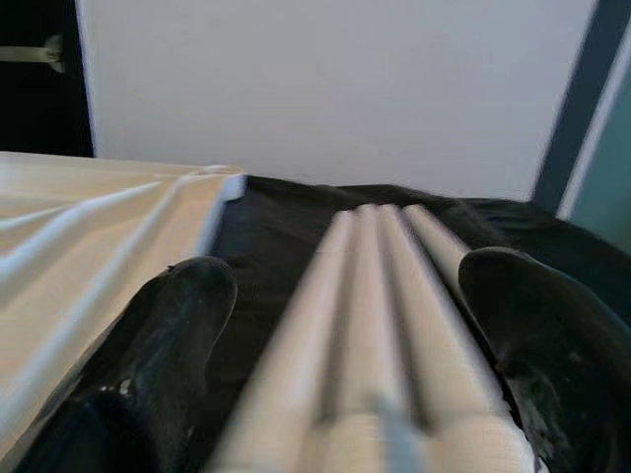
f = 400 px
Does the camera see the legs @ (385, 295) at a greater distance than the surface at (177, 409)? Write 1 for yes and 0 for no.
1
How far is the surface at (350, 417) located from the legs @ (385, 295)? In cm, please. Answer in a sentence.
distance from the surface at (350, 417) to the legs @ (385, 295) is roughly 11.1 cm
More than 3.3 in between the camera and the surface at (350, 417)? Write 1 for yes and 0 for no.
1
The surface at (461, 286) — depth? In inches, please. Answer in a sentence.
The camera sees the surface at (461, 286) at a depth of 3.9 in.
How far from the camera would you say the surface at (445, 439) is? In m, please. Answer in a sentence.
From where the picture was taken, the surface at (445, 439) is about 0.134 m away.
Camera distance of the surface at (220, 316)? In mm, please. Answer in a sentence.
The depth of the surface at (220, 316) is 89 mm.
